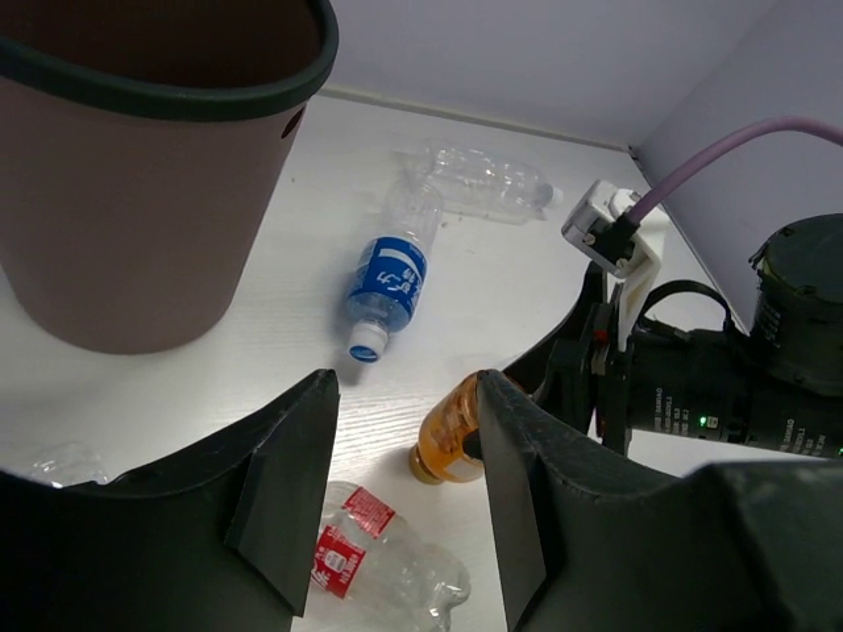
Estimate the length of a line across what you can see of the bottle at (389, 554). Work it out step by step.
Physical size ≈ 5.8 cm
Endpoints: (359, 604), (408, 525)
Size in the image = √((408 − 359)² + (604 − 525)²) = 93 px
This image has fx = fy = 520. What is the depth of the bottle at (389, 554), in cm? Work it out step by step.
Depth = focal length × physical size / size in the image = 520 × 5.8 / 93 = 32.4 cm
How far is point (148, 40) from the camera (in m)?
0.331
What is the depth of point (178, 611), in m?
0.062
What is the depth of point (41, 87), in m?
0.187
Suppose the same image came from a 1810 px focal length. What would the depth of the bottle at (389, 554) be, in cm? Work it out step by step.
Depth = focal length × physical size / size in the image = 1810 × 5.8 / 93 = 112.9 cm
